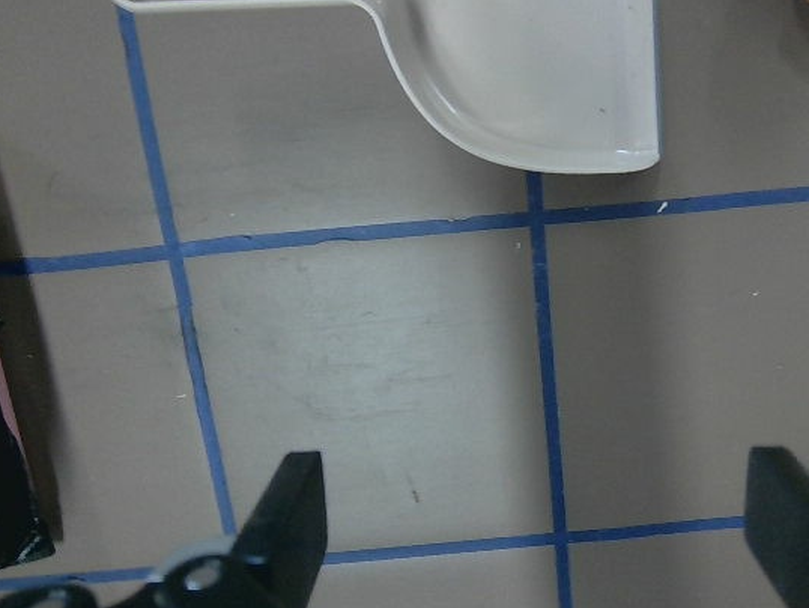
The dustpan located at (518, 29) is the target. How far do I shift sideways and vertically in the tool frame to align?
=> right 0.002 metres, then up 0.135 metres
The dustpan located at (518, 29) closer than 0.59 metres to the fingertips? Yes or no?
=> yes
